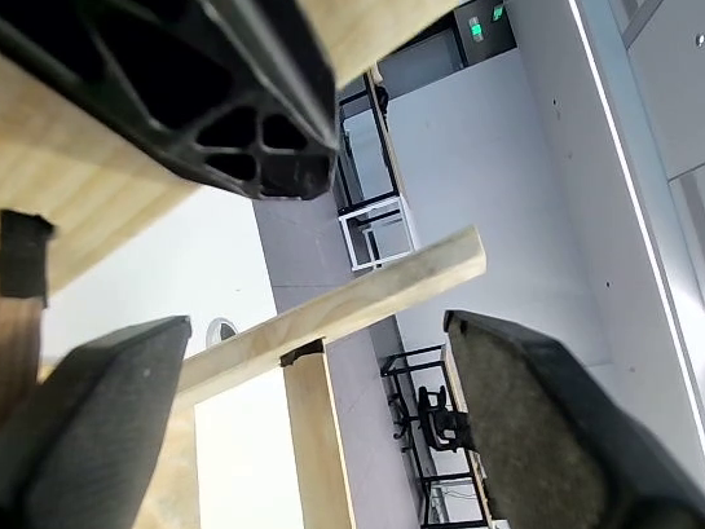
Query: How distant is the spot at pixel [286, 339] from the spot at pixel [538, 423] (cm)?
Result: 10.1
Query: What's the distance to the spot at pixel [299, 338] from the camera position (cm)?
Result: 14.8
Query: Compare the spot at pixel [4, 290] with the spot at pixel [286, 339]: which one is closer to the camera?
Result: spot at pixel [4, 290]
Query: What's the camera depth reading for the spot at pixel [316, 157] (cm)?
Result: 7.5
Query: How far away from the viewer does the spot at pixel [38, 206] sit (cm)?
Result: 7.8
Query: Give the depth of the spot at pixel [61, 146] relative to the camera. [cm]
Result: 6.9
